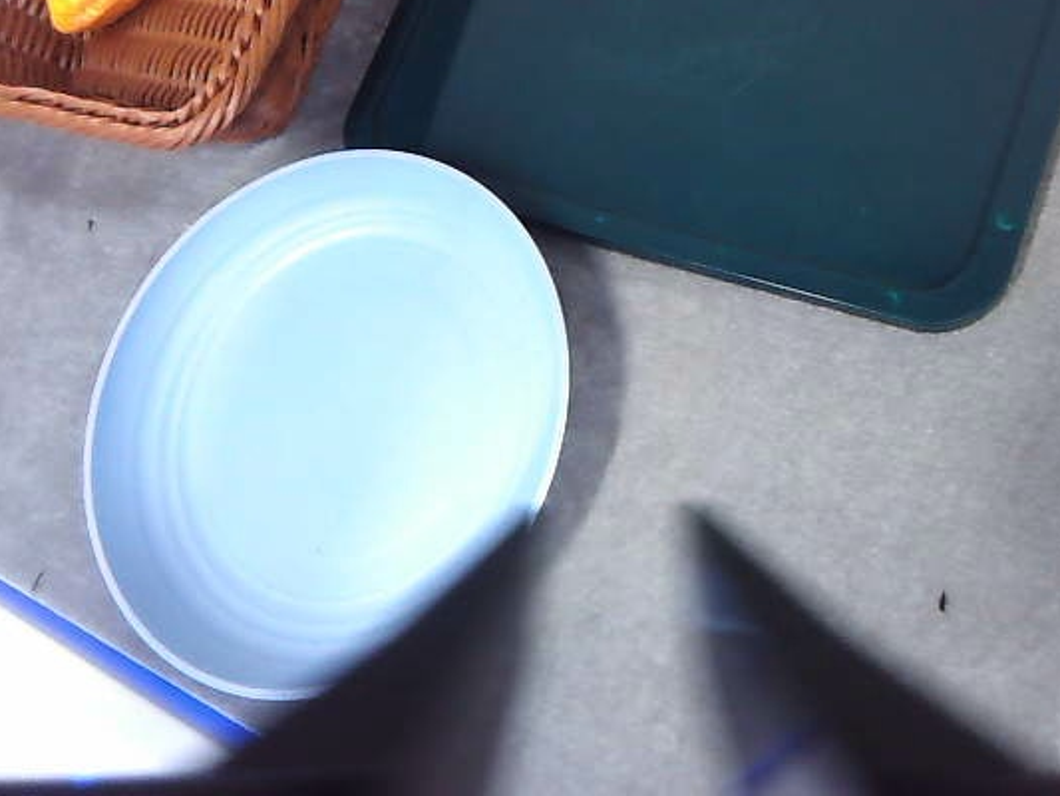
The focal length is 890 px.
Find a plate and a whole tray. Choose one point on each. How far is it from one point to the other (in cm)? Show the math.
Plate: at (327, 418), depth: about 34.5 cm
Whole tray: at (754, 68), depth: about 32.8 cm
Difference across the image: about 20.7 cm
Depth difference = 34.5 - 32.8 = 1.7 cm
Straight-line distance = sqrt(difference across the image^2 + depth difference^2) = sqrt(20.7^2 + 1.7^2) = 20.8 cm
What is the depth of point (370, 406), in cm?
34.1
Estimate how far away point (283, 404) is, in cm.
35.3
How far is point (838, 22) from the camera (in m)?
0.32
